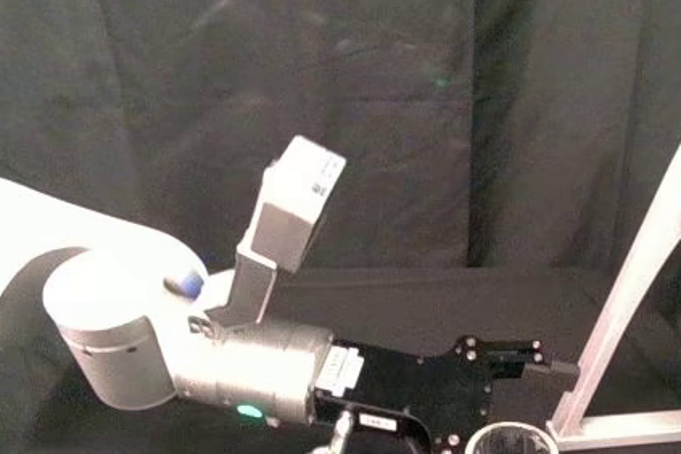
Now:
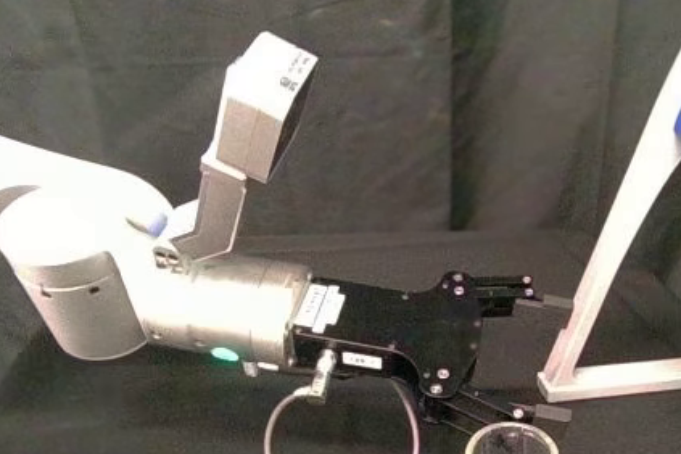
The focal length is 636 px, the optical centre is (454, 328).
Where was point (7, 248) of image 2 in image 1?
[54, 313]
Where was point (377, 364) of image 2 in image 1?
[391, 426]
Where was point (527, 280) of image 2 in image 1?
[536, 345]
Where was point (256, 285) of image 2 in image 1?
[282, 349]
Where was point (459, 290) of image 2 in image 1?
[471, 355]
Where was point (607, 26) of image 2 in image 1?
[625, 75]
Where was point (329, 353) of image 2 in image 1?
[346, 414]
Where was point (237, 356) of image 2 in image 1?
[261, 413]
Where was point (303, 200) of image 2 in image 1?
[325, 235]
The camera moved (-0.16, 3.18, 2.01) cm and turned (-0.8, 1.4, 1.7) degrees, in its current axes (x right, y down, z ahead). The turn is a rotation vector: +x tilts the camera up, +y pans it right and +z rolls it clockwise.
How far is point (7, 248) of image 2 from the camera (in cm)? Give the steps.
Same point in image 1: (54, 313)
Lens distortion: small
Corrected for the turn = (54, 313) rotated by (0.8, -1.4, -1.7) degrees = (31, 316)
Parallax in y = 316 − 248 = 68 px
Pixels from centre = 316 − 328 = -12 px
Depth = (focal length × move down − pixels from centre × move ahead) / parallax = (636 × 3.18 − (-12) × 2.01) / 68 = (2022.48 − (-24.12)) / 68 = 2046.6 / 68 = 30.1 cm
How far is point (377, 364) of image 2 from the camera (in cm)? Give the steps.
Same point in image 1: (391, 426)
Lens distortion: small
Corrected for the turn = (391, 426) rotated by (0.8, -1.4, -1.7) degrees = (378, 419)
Parallax in y = 419 − 364 = 55 px
Pixels from centre = 419 − 328 = 91 px
Depth = (focal length × move down − pixels from centre × move ahead) / parallax = (636 × 3.18 − 91 × 2.01) / 55 = (2022.48 − 182.91) / 55 = 1839.57 / 55 = 33.4 cm
